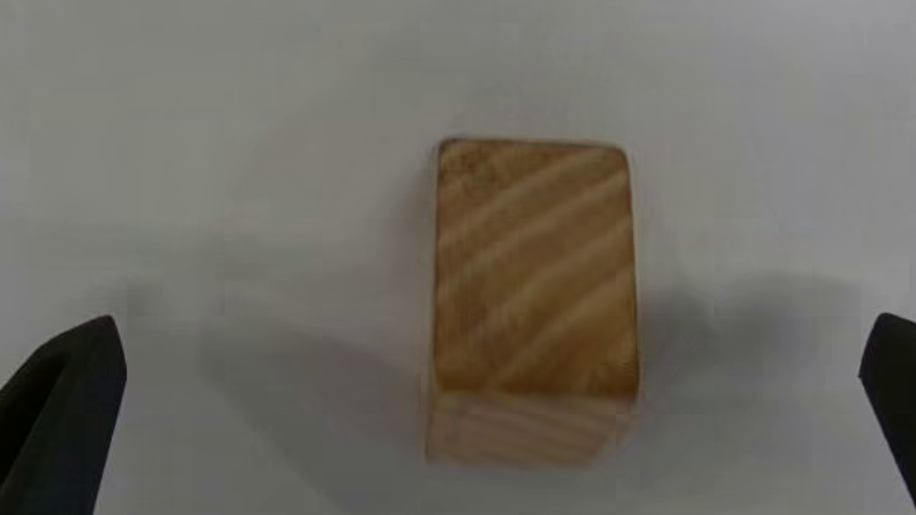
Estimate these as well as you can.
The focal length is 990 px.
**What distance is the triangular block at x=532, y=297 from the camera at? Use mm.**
118 millimeters.

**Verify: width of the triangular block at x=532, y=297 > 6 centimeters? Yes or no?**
No.

